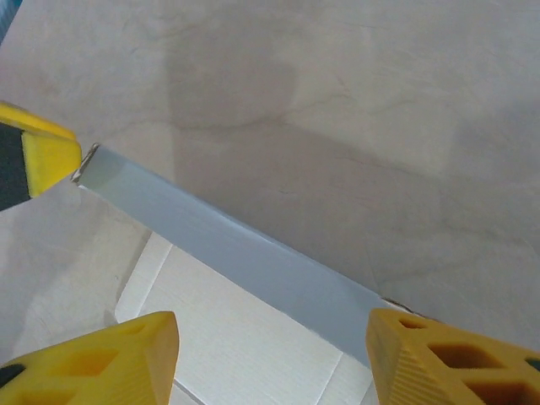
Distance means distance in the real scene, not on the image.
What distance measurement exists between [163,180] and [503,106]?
264 mm

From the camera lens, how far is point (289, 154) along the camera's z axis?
31.2cm

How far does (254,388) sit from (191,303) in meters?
0.095

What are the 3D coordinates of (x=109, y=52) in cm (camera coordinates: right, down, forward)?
(-19.9, -19.1, 41.6)

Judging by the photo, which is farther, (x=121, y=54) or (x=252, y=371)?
(x=121, y=54)

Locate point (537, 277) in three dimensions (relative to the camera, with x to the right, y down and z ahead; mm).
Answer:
(192, 52, 233)

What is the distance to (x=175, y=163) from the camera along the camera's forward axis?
1.159 feet

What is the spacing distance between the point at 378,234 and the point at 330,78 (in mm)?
152

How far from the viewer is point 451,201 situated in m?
0.260

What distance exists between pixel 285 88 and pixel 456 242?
205 mm

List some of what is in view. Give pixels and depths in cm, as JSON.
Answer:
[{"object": "white base panel", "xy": [245, 337], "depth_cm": 29.6}, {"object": "grey wall", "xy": [228, 245], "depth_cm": 18.0}]

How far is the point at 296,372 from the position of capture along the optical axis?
0.907 feet

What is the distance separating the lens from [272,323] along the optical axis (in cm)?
29.0

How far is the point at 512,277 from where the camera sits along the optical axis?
238 millimetres

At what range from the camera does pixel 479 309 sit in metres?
0.241

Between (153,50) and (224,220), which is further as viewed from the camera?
(153,50)

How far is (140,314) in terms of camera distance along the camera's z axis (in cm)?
33.6
